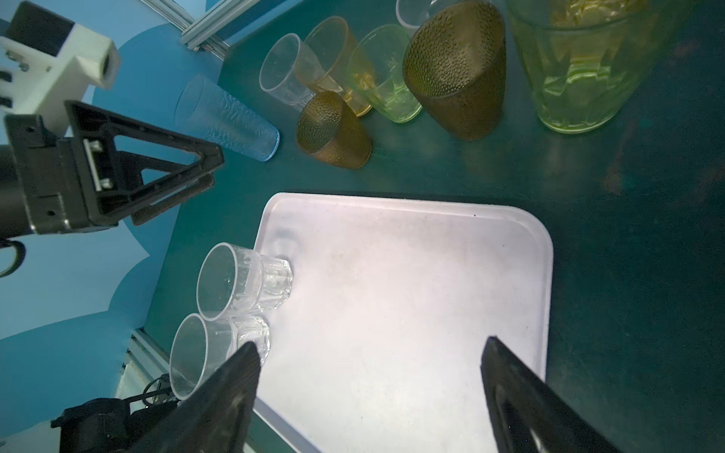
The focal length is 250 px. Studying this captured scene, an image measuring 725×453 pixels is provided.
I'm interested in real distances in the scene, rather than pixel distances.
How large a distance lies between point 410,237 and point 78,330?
0.735 m

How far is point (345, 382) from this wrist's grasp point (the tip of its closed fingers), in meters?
0.222

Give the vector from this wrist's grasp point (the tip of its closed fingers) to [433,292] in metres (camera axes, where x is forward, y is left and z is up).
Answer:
(0.154, -0.069, -0.026)

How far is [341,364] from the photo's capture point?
0.283m

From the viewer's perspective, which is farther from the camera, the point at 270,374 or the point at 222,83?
the point at 222,83

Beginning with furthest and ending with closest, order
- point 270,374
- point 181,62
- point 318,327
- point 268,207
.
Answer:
point 181,62 > point 268,207 > point 270,374 > point 318,327

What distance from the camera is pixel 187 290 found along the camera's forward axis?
516mm

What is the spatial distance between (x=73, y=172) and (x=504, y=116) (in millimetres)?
327

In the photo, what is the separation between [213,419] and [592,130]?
294 mm

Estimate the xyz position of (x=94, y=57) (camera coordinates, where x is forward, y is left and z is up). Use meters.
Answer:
(0.173, 0.184, 0.096)

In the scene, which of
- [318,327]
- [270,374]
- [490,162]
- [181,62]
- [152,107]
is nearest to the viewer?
[490,162]

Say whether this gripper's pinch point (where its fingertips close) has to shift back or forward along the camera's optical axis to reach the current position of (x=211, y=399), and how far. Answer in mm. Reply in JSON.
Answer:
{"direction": "back", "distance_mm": 27}

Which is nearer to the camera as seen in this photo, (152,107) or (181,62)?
(152,107)

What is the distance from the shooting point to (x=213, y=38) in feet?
2.217

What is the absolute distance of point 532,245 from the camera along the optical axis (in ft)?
0.697

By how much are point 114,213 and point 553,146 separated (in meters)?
0.325

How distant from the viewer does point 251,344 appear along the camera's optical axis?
0.091 meters

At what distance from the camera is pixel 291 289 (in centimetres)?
35.4

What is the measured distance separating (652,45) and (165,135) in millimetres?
287

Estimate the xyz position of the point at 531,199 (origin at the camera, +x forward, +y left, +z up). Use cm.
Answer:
(22.4, -14.7, 0.7)

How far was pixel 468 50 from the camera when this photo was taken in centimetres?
22.9

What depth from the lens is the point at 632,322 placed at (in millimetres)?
173

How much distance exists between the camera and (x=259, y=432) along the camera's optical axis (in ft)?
1.074

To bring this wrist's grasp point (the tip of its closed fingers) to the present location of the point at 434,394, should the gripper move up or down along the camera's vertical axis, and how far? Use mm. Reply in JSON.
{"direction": "down", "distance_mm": 104}

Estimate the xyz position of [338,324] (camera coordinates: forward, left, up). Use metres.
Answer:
(0.299, 0.030, -0.127)

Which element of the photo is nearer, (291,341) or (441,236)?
(441,236)

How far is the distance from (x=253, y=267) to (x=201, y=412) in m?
0.257
